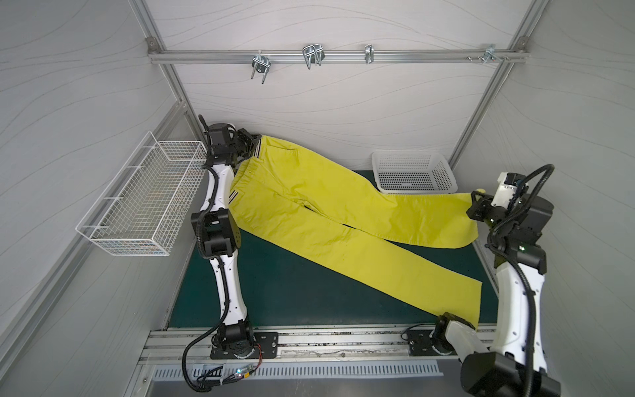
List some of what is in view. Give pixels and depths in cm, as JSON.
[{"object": "horizontal aluminium rail", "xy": [154, 56], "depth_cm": 78.7}, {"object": "metal bracket hook", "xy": [490, 54], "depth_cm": 77.7}, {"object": "metal U-bolt hook", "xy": [261, 64], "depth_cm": 80.2}, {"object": "metal double hook clamp", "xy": [313, 53], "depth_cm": 78.2}, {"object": "small metal hook", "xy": [369, 53], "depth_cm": 80.3}]
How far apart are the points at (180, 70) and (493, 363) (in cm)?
118.2
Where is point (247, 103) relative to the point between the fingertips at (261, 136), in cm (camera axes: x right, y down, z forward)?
-6.6, -13.9, 2.9
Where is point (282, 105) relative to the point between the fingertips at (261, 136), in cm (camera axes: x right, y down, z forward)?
7.7, -13.4, 3.2
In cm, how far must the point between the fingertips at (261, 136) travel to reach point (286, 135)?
17.6
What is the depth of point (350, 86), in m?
0.911
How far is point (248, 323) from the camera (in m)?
0.682
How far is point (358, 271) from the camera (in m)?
0.905
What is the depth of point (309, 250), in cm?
96.6
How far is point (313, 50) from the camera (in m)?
0.774
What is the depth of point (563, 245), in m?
0.498
